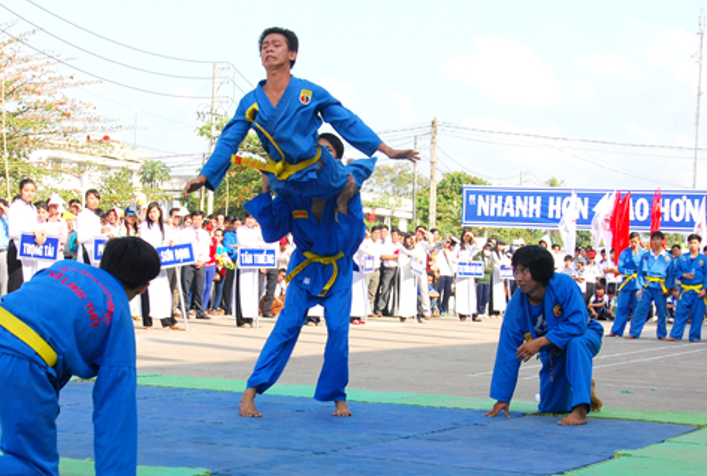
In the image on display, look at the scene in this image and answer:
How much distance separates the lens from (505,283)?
26.9 m

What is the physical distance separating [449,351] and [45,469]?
10338 mm

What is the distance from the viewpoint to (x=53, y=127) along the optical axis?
39.1 m

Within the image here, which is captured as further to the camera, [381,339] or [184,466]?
[381,339]

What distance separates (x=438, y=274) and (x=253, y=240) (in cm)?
649

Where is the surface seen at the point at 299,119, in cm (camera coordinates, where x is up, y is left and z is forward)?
(74, 33, 677)

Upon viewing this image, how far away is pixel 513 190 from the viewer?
3276 cm

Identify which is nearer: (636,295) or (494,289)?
(636,295)

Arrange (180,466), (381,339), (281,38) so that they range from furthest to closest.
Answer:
(381,339) > (281,38) > (180,466)

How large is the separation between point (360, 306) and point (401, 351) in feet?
20.2

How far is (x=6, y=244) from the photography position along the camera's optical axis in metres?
15.2

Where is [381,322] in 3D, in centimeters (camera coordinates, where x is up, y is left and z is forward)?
(-165, -55, 2114)

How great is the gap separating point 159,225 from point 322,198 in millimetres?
9938

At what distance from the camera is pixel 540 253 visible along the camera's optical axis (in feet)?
23.8

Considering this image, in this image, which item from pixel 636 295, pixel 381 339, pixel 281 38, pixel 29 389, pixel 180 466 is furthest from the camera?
pixel 636 295

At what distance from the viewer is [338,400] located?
7.18 m

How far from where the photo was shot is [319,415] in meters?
7.14

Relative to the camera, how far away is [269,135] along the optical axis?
682 cm

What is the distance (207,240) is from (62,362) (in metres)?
14.0

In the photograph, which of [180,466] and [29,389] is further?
[180,466]

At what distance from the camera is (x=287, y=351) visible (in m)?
7.19

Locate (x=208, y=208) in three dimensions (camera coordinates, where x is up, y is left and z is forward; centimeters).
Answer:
(145, 722, 5407)

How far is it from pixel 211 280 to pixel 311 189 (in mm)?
12692
